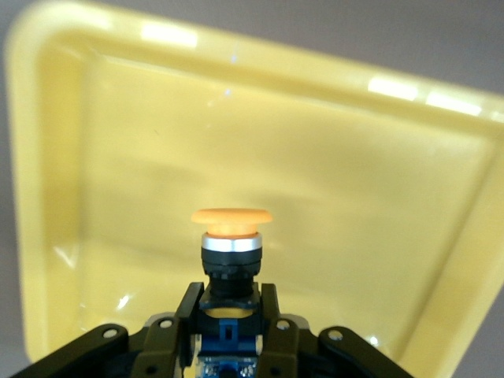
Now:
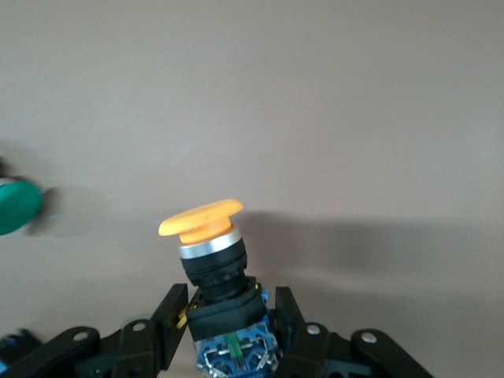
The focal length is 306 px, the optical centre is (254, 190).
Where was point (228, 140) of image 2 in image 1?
out of view
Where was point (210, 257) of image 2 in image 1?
moved
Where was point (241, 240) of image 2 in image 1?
moved
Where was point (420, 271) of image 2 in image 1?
out of view
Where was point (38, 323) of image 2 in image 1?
out of view
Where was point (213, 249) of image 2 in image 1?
moved
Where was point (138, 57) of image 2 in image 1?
out of view
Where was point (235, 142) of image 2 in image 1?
out of view
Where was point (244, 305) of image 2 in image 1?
moved
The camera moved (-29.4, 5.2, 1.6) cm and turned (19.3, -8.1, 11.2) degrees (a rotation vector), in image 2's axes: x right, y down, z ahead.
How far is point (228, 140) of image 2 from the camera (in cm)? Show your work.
Match in image 1: out of view, so can't triangulate
Depth ≈ 20.4 cm
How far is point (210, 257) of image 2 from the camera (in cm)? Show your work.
Match in image 1: it moved, so can't triangulate
Depth ≈ 12.0 cm
